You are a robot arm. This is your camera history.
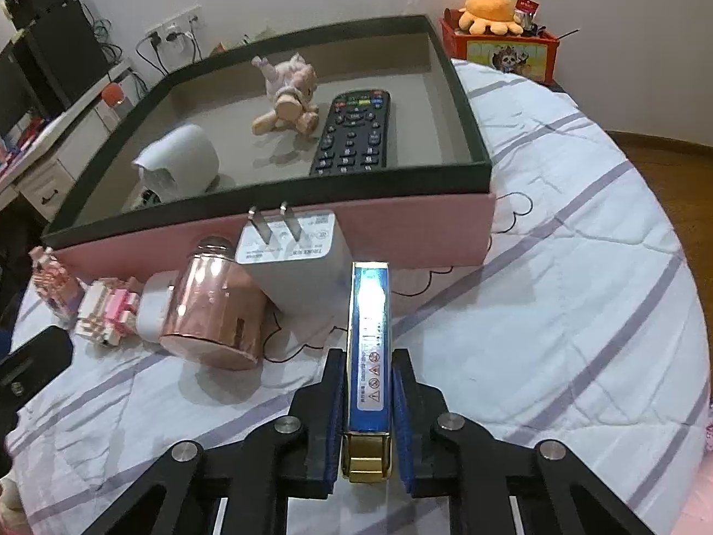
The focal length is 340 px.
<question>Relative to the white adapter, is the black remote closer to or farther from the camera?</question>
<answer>farther</answer>
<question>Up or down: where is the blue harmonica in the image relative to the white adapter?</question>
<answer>down</answer>
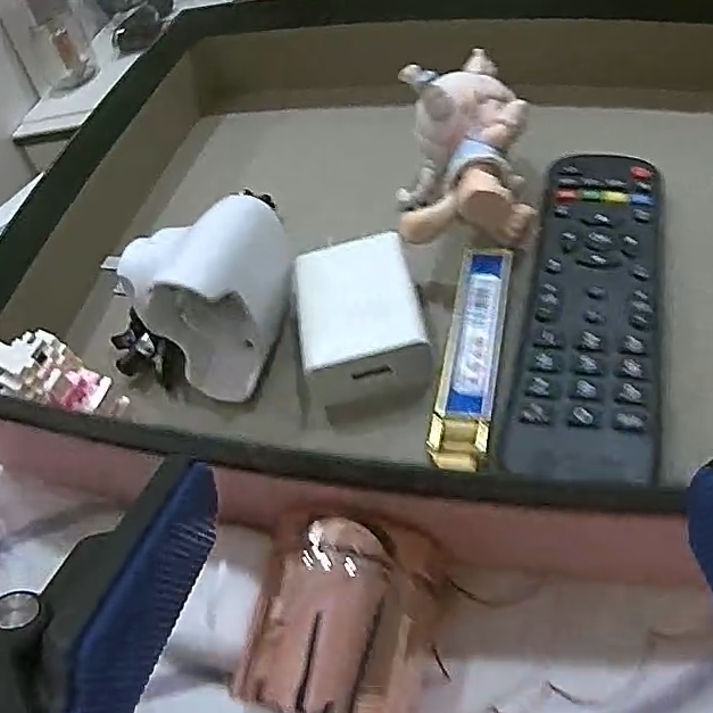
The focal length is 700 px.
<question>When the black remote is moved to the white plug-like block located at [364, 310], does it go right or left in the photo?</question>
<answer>left</answer>
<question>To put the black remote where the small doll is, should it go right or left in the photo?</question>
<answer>left</answer>
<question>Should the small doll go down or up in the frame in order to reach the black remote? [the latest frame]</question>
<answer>down</answer>
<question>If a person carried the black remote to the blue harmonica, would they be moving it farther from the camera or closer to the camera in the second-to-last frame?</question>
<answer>closer</answer>
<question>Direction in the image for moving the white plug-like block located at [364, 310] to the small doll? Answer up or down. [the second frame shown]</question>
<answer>up</answer>
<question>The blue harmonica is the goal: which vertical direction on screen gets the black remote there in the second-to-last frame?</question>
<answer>down</answer>
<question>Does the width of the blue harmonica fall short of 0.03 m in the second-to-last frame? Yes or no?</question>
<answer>yes</answer>
